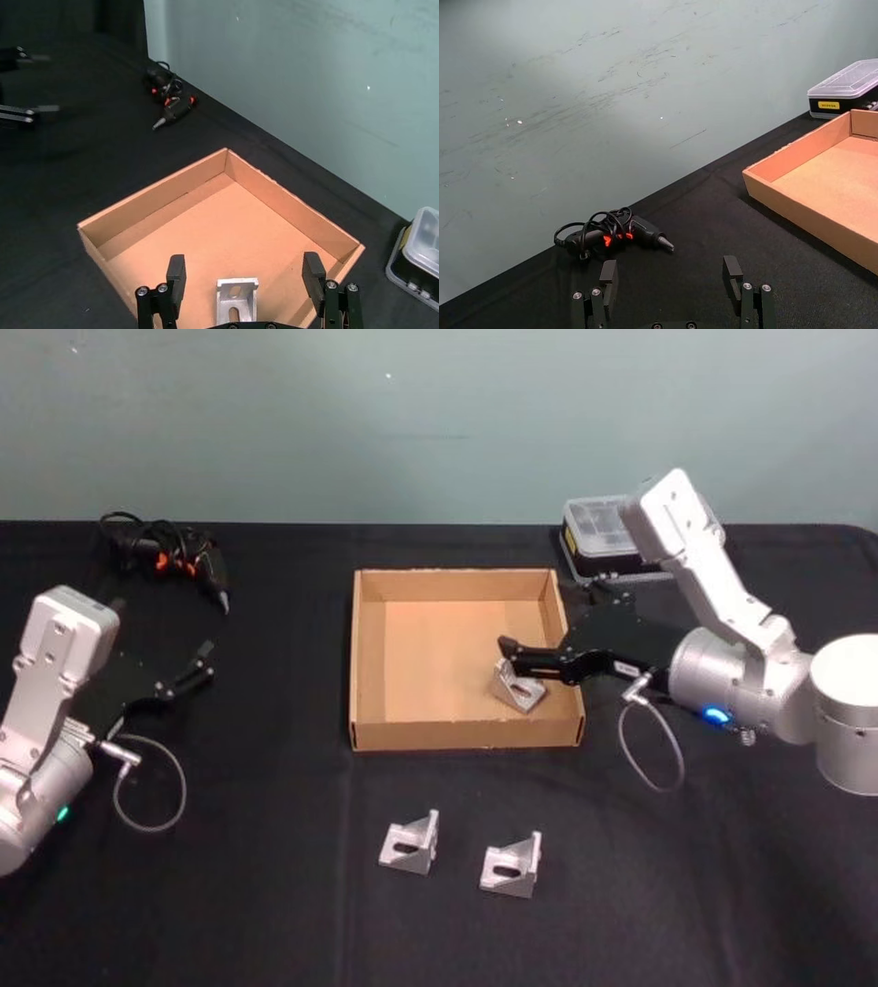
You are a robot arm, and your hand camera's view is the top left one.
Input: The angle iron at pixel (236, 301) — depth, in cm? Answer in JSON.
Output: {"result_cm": 26.3}
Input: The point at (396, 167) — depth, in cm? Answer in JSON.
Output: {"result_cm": 62.8}
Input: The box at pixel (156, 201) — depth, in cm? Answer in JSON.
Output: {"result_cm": 33.0}
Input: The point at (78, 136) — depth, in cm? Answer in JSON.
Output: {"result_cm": 42.4}
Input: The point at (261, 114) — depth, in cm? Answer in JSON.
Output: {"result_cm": 85.9}
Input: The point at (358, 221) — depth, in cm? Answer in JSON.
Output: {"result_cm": 37.1}
